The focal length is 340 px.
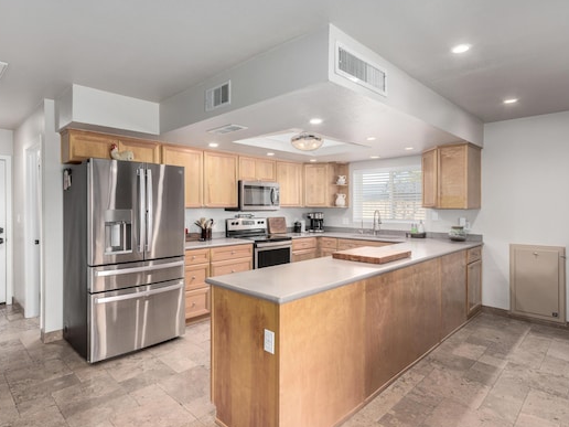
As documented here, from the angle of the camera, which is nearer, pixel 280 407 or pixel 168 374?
pixel 280 407

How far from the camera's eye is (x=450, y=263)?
3.82 meters

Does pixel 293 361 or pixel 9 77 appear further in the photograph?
pixel 9 77

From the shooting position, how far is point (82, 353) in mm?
3211

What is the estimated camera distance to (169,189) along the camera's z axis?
3.58 meters

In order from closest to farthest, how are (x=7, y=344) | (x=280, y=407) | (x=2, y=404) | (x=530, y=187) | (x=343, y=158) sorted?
(x=280, y=407) → (x=2, y=404) → (x=7, y=344) → (x=530, y=187) → (x=343, y=158)

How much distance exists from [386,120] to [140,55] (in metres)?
2.16

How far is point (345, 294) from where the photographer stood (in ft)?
7.55

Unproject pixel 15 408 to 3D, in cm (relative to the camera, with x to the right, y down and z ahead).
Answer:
(-192, 140, 239)

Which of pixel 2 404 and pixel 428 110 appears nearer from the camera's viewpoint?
pixel 2 404

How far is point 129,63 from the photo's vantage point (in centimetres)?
270

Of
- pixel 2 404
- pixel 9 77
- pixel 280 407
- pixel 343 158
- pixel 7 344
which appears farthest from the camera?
pixel 343 158

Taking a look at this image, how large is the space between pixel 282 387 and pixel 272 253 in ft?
10.6

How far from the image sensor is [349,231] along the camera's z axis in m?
6.30

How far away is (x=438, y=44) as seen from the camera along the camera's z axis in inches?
96.8

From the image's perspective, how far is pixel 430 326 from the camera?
3416mm

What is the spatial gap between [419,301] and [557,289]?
2285 millimetres

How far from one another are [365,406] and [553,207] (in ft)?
11.6

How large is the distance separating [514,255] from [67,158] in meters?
5.39

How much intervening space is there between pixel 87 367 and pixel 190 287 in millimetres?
1335

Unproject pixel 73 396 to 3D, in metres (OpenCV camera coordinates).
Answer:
(-1.61, 1.39, 2.56)

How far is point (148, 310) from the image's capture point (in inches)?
135

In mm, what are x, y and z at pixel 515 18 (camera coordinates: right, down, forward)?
(1395, -1184, 2153)
